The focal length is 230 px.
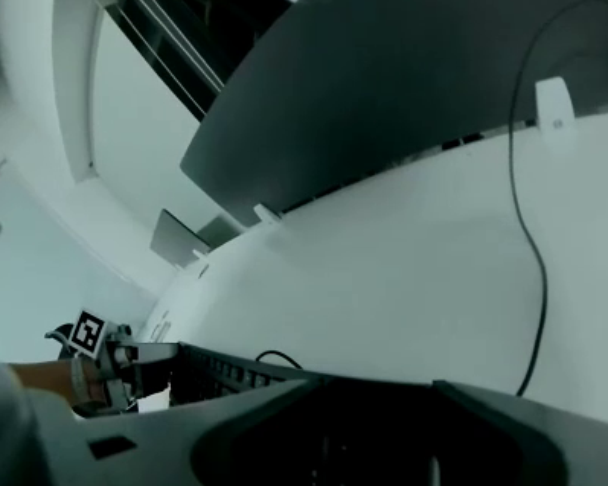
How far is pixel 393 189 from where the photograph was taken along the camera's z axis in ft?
0.967

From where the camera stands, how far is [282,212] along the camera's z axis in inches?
22.22

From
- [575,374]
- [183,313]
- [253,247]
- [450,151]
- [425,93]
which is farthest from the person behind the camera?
[183,313]

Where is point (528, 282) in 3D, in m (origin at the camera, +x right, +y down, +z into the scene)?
(0.141, 0.023, 0.099)

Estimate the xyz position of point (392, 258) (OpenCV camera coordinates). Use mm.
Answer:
(84, 14, 210)

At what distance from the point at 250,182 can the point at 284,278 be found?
25.1 cm

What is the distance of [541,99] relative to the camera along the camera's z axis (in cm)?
13.8

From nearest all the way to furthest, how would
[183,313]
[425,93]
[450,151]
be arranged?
[425,93], [450,151], [183,313]

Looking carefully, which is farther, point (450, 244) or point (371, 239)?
point (371, 239)

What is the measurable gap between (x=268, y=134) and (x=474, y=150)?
1.026ft

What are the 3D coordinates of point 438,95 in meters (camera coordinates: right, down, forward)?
(0.140, -0.177, 0.212)

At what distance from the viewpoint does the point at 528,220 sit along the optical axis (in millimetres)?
123

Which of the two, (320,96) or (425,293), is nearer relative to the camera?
(425,293)

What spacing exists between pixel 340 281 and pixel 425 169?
18.8 cm

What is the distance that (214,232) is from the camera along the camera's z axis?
1.258 metres

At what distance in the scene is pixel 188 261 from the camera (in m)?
1.279

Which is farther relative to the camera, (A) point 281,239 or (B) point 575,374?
(A) point 281,239

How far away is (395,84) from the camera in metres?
0.230

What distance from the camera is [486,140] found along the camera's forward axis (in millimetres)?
218

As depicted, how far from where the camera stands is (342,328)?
0.200 metres

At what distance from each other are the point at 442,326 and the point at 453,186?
163 mm

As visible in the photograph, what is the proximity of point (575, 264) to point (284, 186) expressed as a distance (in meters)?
0.458

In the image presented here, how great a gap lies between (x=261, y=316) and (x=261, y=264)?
0.147 metres
